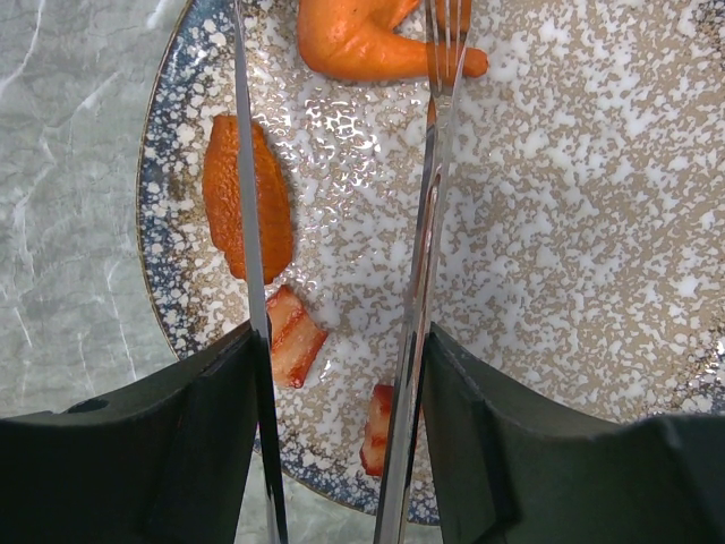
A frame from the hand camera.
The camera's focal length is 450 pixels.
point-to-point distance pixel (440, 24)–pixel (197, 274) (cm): 14
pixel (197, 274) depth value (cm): 19
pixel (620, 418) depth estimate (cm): 20
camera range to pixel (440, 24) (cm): 17
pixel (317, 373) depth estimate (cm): 20
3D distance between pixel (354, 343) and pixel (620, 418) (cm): 13
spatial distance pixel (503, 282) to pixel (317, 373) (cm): 9
